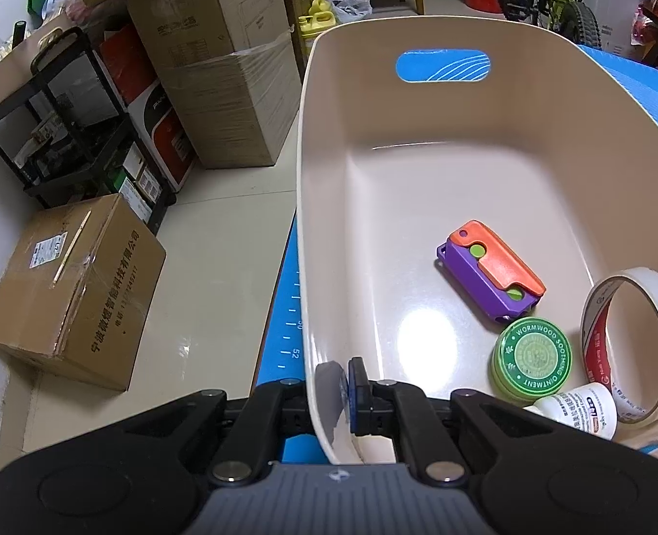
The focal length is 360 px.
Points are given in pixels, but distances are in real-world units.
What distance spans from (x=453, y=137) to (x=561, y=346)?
0.671 ft

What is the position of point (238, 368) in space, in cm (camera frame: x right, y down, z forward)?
(-18.7, 20.5, 70.6)

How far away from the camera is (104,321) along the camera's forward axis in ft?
2.136

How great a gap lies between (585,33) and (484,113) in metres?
0.499

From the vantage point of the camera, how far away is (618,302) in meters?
0.187

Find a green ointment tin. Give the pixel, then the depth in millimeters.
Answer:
[530,360], 175 millimeters

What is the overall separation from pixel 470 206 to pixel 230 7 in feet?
2.401

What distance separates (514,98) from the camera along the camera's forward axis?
0.261m

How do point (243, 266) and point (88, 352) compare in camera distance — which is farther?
point (243, 266)

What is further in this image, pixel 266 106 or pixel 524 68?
pixel 266 106

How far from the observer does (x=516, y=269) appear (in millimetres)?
202

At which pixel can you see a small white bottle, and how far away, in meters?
(580, 411), 0.137 meters

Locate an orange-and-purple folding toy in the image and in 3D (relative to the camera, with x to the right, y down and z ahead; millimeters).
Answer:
(489, 272), at (97, 3, 204)

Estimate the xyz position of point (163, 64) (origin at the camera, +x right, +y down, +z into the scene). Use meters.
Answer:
(-0.421, -0.514, 0.742)

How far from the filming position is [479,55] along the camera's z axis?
15.81 inches

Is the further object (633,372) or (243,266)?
(243,266)

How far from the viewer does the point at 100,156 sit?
69.0 cm

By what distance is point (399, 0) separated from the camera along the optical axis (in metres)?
1.735

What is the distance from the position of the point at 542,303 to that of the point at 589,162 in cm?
11.3

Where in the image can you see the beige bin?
[320, 204]

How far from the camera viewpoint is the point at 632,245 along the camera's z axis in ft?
0.573
